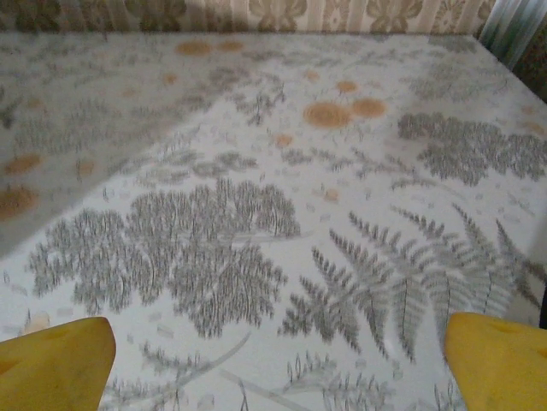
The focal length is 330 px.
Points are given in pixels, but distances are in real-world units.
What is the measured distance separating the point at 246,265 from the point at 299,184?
0.07 m

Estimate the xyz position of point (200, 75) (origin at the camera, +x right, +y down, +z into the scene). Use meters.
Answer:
(-0.074, -0.127, 0.328)

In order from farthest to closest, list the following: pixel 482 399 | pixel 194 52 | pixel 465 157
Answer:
1. pixel 194 52
2. pixel 465 157
3. pixel 482 399

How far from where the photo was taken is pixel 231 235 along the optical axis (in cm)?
20.3

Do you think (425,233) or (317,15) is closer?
(425,233)

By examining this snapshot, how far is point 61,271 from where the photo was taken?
18.2 cm

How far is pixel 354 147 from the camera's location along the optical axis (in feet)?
0.86

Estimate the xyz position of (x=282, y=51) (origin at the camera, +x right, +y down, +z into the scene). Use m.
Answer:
(0.007, -0.169, 0.367)

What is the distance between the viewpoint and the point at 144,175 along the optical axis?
0.23 metres

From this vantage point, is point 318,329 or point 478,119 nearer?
point 318,329

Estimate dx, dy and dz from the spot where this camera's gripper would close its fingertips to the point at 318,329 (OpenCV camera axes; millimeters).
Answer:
(20, 26, 73)

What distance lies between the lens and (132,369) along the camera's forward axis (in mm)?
151

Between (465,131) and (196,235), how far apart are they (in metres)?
0.24

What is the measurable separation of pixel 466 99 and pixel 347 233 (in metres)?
0.21

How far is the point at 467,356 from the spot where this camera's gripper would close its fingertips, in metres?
0.05

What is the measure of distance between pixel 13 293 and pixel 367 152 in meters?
0.24

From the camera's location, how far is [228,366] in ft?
0.50

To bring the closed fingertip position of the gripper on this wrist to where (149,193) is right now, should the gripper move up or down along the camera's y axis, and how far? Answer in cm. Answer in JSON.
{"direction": "up", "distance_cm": 4.3}

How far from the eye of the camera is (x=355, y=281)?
0.18 meters

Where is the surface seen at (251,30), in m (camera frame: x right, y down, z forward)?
(-0.030, -0.216, 0.411)

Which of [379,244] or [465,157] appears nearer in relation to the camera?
[379,244]

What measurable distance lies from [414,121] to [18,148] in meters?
0.32

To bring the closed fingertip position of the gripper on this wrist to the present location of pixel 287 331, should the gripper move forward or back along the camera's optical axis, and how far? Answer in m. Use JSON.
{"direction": "forward", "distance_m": 0.072}

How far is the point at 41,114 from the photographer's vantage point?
0.911ft

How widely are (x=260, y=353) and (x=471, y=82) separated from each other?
0.34 m

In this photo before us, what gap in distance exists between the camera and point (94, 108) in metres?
0.28

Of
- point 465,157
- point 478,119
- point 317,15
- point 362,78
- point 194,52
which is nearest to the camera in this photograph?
point 465,157
